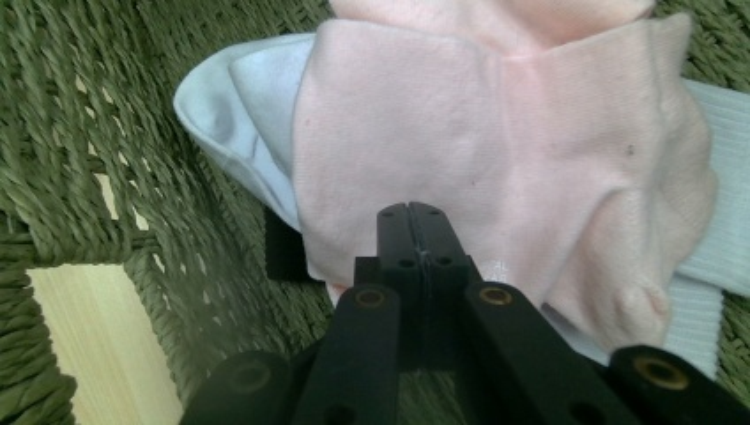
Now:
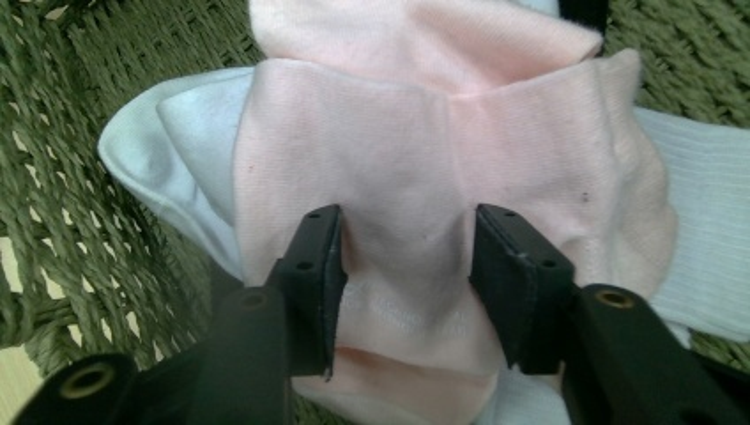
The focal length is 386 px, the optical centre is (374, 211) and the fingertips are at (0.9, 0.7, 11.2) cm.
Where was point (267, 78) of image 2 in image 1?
[326, 39]
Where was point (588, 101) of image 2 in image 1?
[639, 58]
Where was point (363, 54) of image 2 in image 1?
[428, 13]
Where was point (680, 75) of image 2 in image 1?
[727, 48]
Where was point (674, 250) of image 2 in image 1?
[712, 214]
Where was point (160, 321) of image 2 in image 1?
[221, 265]
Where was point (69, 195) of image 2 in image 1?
[147, 146]
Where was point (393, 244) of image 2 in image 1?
[443, 191]
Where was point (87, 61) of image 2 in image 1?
[153, 30]
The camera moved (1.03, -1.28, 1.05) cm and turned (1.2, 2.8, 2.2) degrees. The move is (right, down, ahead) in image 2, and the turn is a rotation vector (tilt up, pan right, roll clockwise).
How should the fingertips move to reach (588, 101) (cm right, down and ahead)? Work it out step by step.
In image 1: (639, 58)
Lens distortion: small
With the camera's turn undone = (639, 58) rotated by (-1.2, -2.8, -2.2) degrees = (605, 63)
Parallax in y = 63 - 101 = -38 px
Pixels from centre = 63 - 211 = -148 px
Depth = (focal length × move down - pixels from centre × move ahead) / parallax = (386 × (-1.28) - (-148) × 1.05) / (-38) = (-494.08 - (-155.4)) / (-38) = -338.68 / (-38) = 8.9 cm
Right of the camera = (x - centre x) × depth / focal length = (588 - 374) × 8.9 / 386 = 4.9 cm
Down from the camera = (y - centre y) × depth / focal length = (101 - 211) × 8.9 / 386 = -2.5 cm
Offset = (right, down, depth) - fingertips = (4.9, -2.5, 8.9) - (0.9, 0.7, 11.2) = (4.0, -3.2, -2.3) cm
Is that point where the fingertips would close? no
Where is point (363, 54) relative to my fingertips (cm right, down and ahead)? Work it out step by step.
In image 1: (428, 13)
Lens distortion: small
With the camera's turn undone = (428, 13) rotated by (-1.2, -2.8, -2.2) degrees = (401, 23)
Parallax in x = 401 - 363 = 38 px
Pixels from centre = 401 - 374 = 27 px
Depth = (focal length × move right - pixels from centre × move ahead) / parallax = (386 × 1.03 - 27 × 1.05) / 38 = (397.58 - 28.35) / 38 = 369.23 / 38 = 9.7 cm
Right of the camera = (x - centre x) × depth / focal length = (363 - 374) × 9.7 / 386 = -0.3 cm
Down from the camera = (y - centre y) × depth / focal length = (54 - 211) × 9.7 / 386 = -3.9 cm
Offset = (right, down, depth) - fingertips = (-0.3, -3.9, 9.7) - (0.9, 0.7, 11.2) = (-1.2, -4.6, -1.5) cm
Is that point where the fingertips would close? no
